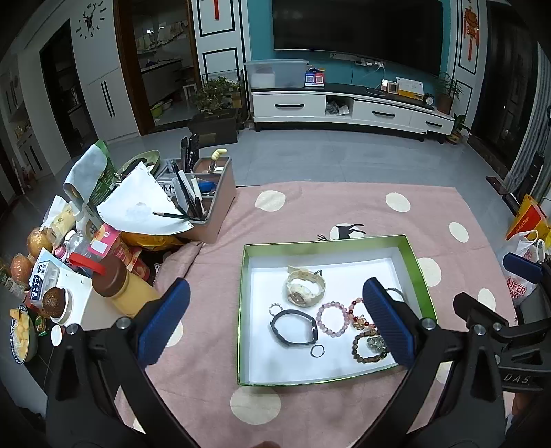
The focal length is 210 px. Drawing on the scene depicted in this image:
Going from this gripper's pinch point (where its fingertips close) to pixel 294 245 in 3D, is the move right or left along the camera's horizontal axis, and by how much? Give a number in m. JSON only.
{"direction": "right", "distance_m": 0.030}

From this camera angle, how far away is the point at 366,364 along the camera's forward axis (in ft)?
0.790

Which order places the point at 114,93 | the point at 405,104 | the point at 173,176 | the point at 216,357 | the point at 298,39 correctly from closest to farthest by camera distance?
the point at 216,357
the point at 173,176
the point at 298,39
the point at 405,104
the point at 114,93

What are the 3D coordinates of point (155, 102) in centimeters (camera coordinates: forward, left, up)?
(232.3, 169.9, 165.0)

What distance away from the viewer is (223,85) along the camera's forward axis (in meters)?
1.493

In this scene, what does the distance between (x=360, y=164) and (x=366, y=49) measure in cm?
112.8

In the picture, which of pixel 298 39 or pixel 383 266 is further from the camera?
pixel 298 39

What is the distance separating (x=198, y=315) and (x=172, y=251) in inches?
6.21

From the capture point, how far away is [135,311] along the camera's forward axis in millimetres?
244

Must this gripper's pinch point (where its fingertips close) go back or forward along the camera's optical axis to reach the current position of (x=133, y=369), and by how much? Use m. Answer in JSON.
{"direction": "back", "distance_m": 0.089}

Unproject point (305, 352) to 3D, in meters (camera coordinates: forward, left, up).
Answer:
(0.267, -0.045, -0.197)

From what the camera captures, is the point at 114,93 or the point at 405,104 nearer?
the point at 405,104

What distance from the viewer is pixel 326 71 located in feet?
5.100

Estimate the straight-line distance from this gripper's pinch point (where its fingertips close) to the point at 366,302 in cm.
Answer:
5.8

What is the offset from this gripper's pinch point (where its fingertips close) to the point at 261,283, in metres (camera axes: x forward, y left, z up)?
(0.219, 0.024, -0.075)

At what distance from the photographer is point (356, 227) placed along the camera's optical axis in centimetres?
42.9

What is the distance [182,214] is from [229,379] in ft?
0.949

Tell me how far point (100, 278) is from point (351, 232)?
45.1cm

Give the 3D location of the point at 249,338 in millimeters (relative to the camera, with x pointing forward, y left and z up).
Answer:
(284, 40, -182)

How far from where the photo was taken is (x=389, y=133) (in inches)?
66.12

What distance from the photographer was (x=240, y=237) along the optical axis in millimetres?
422

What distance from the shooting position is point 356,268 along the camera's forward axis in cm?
35.7

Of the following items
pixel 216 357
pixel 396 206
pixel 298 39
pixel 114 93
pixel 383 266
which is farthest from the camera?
pixel 114 93

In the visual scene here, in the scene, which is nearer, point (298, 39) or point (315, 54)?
point (298, 39)

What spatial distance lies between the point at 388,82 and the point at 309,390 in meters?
2.238

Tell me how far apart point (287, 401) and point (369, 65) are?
2224 mm

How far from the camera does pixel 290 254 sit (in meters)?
0.336
